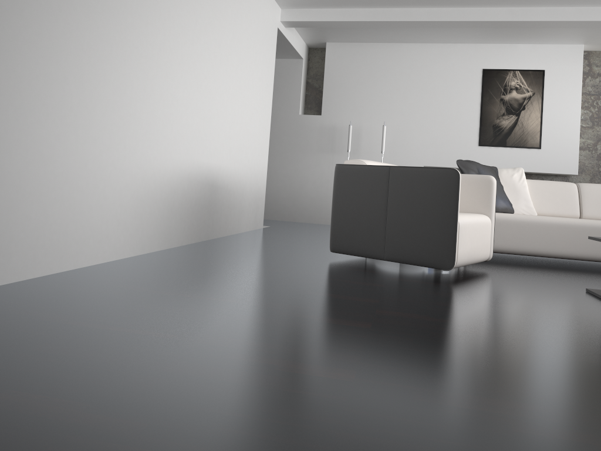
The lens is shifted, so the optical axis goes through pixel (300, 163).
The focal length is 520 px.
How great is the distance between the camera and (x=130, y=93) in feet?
9.64

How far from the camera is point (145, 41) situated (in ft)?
10.1

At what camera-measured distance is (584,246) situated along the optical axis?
4.10 m

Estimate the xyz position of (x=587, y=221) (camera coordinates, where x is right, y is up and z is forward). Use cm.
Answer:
(228, -46, 412)

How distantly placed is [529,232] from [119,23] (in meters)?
3.41

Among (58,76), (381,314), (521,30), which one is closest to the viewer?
(381,314)

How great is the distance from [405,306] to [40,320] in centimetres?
142

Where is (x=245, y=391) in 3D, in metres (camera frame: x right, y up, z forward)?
(-0.13, -0.53, 1.19)

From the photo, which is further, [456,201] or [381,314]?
[456,201]

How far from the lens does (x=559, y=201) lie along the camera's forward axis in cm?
470

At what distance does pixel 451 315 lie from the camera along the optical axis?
83.7 inches

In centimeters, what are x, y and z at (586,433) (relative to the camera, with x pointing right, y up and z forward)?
(61, -58, 110)

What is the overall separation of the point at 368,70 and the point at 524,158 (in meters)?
2.30

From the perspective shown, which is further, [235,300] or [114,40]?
[114,40]

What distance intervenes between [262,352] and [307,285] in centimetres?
107

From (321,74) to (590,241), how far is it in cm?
432

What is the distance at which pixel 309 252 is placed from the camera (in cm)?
387

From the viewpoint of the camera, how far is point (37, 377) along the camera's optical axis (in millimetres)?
1192

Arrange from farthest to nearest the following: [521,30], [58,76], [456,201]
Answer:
1. [521,30]
2. [456,201]
3. [58,76]

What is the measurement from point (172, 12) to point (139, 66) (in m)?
0.55

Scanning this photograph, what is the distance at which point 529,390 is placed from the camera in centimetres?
133

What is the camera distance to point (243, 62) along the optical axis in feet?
15.7

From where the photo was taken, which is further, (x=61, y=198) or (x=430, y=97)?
(x=430, y=97)
